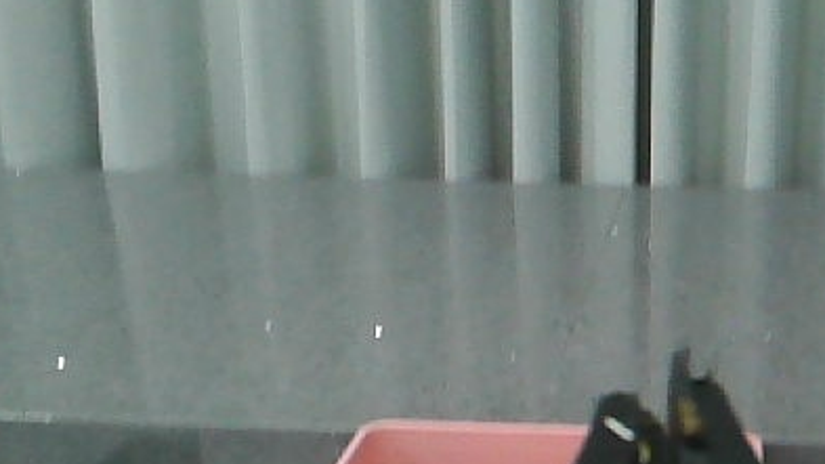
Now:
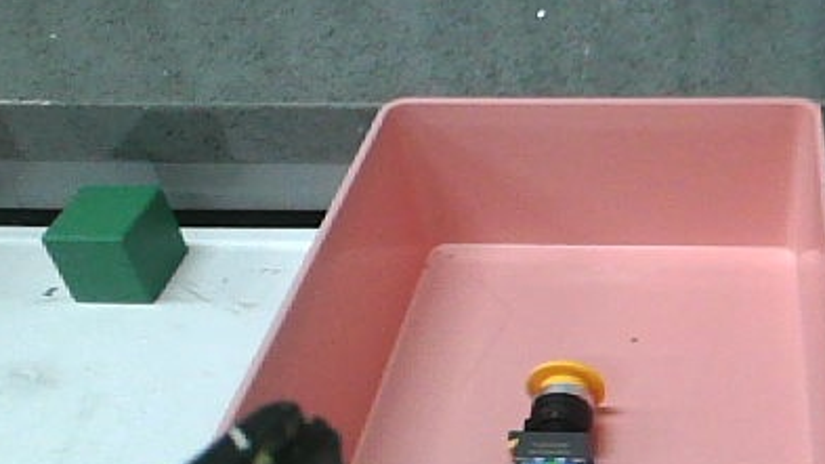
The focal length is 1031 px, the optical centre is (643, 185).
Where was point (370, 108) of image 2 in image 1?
[348, 432]
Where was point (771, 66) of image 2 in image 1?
hidden
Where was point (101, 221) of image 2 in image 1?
out of view
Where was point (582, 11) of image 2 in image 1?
[549, 357]
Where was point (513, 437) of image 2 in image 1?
out of view
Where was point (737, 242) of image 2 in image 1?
out of view
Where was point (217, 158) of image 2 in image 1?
out of view
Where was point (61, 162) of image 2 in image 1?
out of view
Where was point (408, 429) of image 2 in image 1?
out of view
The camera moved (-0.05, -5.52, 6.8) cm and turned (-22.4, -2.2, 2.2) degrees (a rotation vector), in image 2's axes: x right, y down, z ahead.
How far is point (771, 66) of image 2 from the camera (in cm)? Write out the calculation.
Same point in image 1: hidden, so can't triangulate
Depth ≈ 60.5 cm
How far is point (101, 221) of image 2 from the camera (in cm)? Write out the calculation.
Same point in image 1: out of view, so can't triangulate
Depth ≈ 58.7 cm
